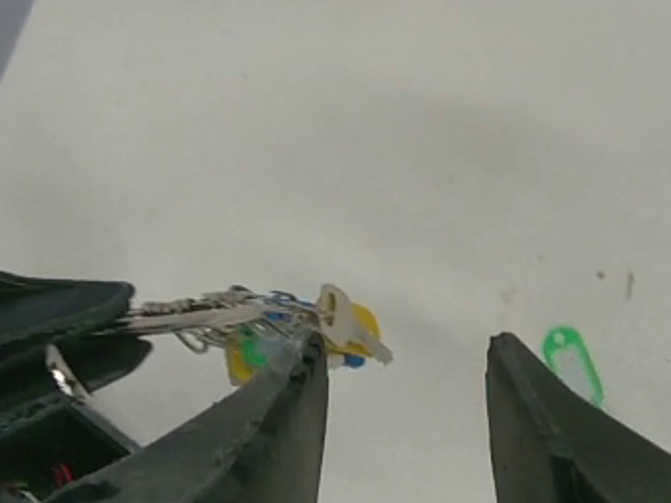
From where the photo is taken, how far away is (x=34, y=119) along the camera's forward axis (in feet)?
2.325

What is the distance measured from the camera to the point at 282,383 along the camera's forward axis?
0.114 metres

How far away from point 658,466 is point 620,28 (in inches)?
15.52

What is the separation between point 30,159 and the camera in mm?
700

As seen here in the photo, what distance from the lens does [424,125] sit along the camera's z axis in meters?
0.482

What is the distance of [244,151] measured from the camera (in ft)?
1.844

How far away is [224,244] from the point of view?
0.554 meters

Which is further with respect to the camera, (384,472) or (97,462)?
(97,462)

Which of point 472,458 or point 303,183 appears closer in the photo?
point 472,458

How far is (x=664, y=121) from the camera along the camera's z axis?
39.8 centimetres

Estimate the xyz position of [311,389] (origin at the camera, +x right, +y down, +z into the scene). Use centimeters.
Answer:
(-0.4, 2.2, 12.5)

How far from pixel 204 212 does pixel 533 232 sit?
251mm

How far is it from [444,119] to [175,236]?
22.5 centimetres

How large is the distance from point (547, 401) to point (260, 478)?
0.042 m

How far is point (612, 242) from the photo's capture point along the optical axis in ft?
1.316

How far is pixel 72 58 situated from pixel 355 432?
43.4 centimetres

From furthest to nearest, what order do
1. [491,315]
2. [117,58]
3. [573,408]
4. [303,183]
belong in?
[117,58] > [303,183] > [491,315] > [573,408]

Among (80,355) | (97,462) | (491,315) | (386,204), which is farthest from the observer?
(97,462)

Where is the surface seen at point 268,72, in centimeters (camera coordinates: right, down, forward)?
(-4.8, -12.9, 56.4)

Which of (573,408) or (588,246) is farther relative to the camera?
(588,246)

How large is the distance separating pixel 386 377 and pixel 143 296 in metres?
0.218

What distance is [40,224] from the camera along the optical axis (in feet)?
2.210

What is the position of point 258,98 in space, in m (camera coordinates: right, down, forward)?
(-0.055, -0.111, 0.566)
